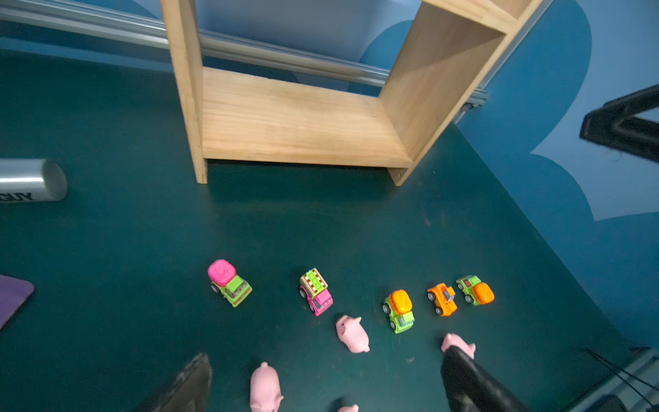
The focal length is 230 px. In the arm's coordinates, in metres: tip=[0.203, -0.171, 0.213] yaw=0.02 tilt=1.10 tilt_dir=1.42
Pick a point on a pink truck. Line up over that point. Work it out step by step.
Pink truck: pixel (314, 290)
Where the gripper would land: (266, 386)
Gap right in the picture ≈ 0.048 m
Gap up in the picture ≈ 0.096 m
Picture right, in the arm's axes = (cos(yaw), sin(yaw)) = (cos(0.02), sin(0.02)) = (1.000, 0.020)
Picture up, in the arm's axes = (-sin(yaw), cos(yaw)) = (-0.020, 1.000)
Move = gap right * picture right + gap up * picture up = 0.048 * (1.000, 0.020) + 0.096 * (-0.020, 1.000) = (0.046, 0.097) m
New position = tip + move = (0.203, -0.171) + (0.046, 0.097) = (0.249, -0.074) m
Length of the move = sqrt(0.046^2 + 0.097^2) = 0.107 m
Lined up before the move (within 0.02 m)? 0.107 >= 0.02, so no
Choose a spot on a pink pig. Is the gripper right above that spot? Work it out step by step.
Pink pig: pixel (266, 397)
Where the gripper would land: (266, 386)
Gap right in the picture ≈ 0.002 m
Gap up in the picture ≈ -0.009 m
Picture right, in the arm's axes = (cos(yaw), sin(yaw)) = (cos(0.02), sin(0.02)) = (1.000, 0.020)
Picture up, in the arm's axes = (-sin(yaw), cos(yaw)) = (-0.020, 1.000)
Move = gap right * picture right + gap up * picture up = 0.002 * (1.000, 0.020) + (-0.009) * (-0.020, 1.000) = (0.002, -0.009) m
New position = tip + move = (0.203, -0.171) + (0.002, -0.009) = (0.205, -0.180) m
Length of the move = sqrt(0.002^2 + (-0.009)^2) = 0.009 m
Lined up (within 0.02 m)? 0.009 < 0.02, so yes
